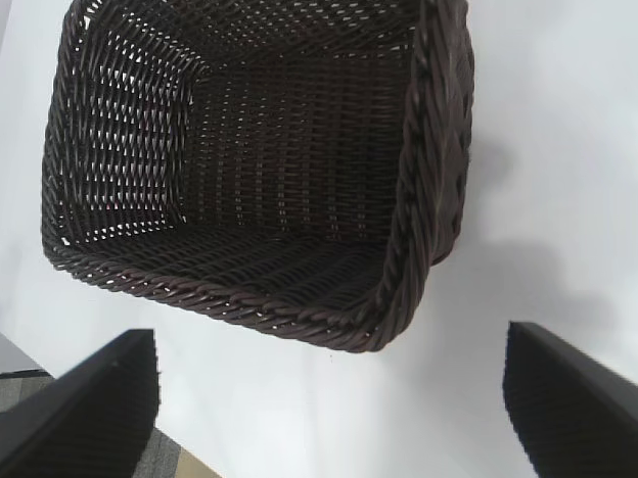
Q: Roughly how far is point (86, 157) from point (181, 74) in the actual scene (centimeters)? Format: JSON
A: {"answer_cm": 10.0}
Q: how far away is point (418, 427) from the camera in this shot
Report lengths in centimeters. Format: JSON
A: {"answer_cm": 28.3}
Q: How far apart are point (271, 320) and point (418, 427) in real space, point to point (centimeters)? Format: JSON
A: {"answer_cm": 12.5}
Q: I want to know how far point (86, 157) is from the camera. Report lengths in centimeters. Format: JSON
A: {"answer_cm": 37.9}
